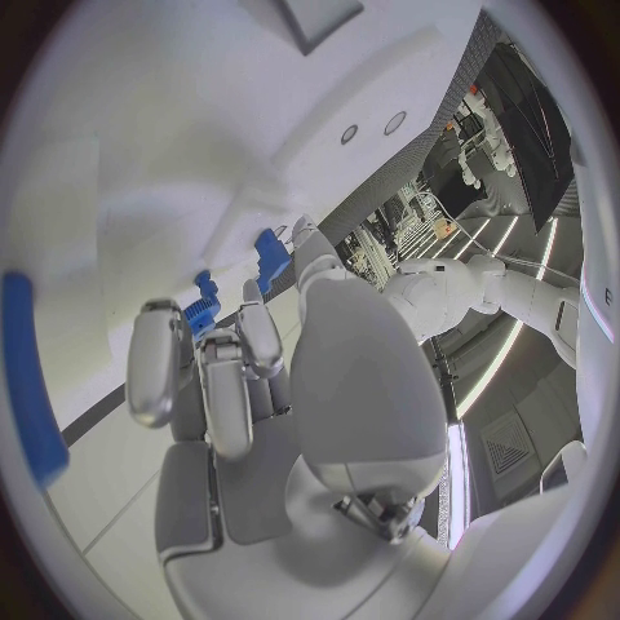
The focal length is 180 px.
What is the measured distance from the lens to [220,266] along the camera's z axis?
128mm

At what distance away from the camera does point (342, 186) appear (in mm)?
158

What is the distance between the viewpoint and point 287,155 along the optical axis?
0.076 metres

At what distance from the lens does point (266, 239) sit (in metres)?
0.125

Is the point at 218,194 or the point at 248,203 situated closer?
the point at 218,194

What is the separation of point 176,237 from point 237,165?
39 millimetres

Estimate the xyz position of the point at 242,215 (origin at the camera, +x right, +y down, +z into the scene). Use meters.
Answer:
(-0.037, -0.045, 0.095)

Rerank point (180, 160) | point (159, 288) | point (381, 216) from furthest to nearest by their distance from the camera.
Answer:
point (381, 216) > point (159, 288) > point (180, 160)

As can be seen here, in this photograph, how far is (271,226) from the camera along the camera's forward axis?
13.1 cm

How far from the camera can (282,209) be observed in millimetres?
121

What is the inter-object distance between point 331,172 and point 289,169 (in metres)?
0.046

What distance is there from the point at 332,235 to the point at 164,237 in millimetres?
395

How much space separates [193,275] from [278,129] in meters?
0.094

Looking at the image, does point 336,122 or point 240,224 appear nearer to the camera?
point 336,122

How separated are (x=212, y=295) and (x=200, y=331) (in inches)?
2.04

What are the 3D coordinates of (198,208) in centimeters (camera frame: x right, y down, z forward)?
(-4.8, -3.7, 6.6)

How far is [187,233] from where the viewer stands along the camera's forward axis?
0.240ft

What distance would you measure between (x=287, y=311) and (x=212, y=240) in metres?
1.268

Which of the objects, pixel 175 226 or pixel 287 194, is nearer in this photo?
pixel 175 226

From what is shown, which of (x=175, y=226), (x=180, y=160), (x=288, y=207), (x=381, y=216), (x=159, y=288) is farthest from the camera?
(x=381, y=216)

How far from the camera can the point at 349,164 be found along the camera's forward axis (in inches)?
4.82

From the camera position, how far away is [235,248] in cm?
12.2

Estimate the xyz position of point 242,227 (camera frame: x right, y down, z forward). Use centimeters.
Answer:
(-4.1, -4.3, 10.6)
